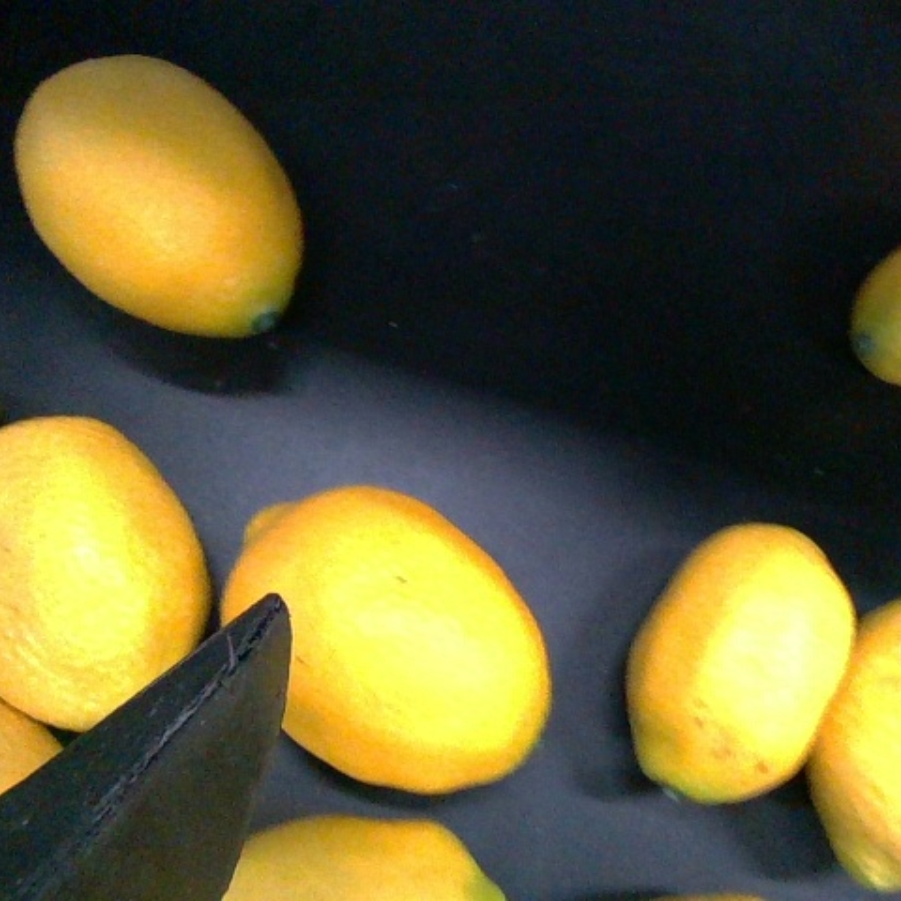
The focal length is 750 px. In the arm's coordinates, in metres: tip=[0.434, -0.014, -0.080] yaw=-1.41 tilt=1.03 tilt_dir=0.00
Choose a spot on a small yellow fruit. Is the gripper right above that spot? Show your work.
Small yellow fruit: pixel (736, 661)
Where the gripper would land: (477, 714)
Error right in the picture: about 0.066 m
Error up in the picture: about 0.017 m
Picture right, in the arm's axes = (cos(yaw), sin(yaw)) = (cos(-1.41), sin(-1.41)) = (0.160, -0.987)
Picture up, in the arm's axes = (-sin(yaw), cos(yaw)) = (0.987, 0.160)
Move = error right * picture right + error up * picture up = 0.066 * (0.160, -0.987) + 0.017 * (0.987, 0.160) = (0.027, -0.062) m
New position = tip + move = (0.434, -0.014) + (0.027, -0.062) = (0.461, -0.076) m
Distance to move = sqrt(0.027^2 + (-0.062)^2) = 0.068 m
Lined up (within 0.02 m)? 0.068 >= 0.02, so no
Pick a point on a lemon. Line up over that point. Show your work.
Lemon: pixel (70, 567)
Where the gripper would land: (477, 714)
Error right in the picture: about -0.093 m
Error up in the picture: about 0.027 m
Picture right, in the arm's axes = (cos(yaw), sin(yaw)) = (cos(-1.41), sin(-1.41)) = (0.160, -0.987)
Picture up, in the arm's axes = (-sin(yaw), cos(yaw)) = (0.987, 0.160)
Move = error right * picture right + error up * picture up = -0.093 * (0.160, -0.987) + 0.027 * (0.987, 0.160) = (0.012, 0.096) m
New position = tip + move = (0.434, -0.014) + (0.012, 0.096) = (0.446, 0.082) m
Distance to move = sqrt(0.012^2 + 0.096^2) = 0.097 m
Lined up before the move (within 0.02 m)? 0.097 >= 0.02, so no
